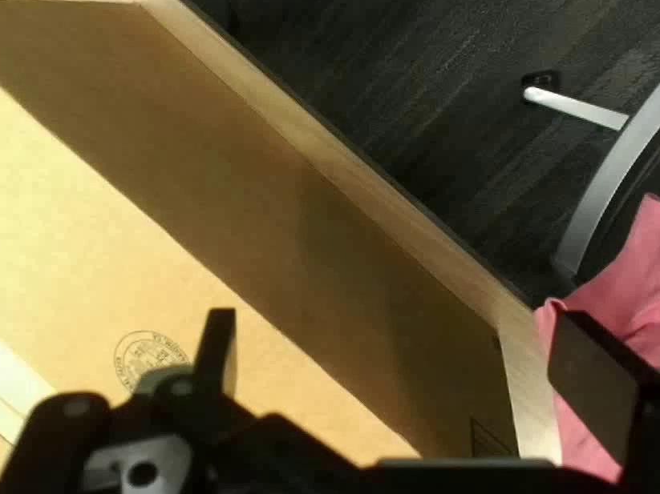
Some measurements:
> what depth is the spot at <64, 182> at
Somewhere near 0.305 m.
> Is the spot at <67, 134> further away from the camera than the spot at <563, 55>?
no
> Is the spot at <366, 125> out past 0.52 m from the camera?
yes
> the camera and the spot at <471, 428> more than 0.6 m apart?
no
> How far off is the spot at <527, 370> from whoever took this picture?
I'd estimate 0.594 m.
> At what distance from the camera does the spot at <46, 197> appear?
Looks like 0.311 m.
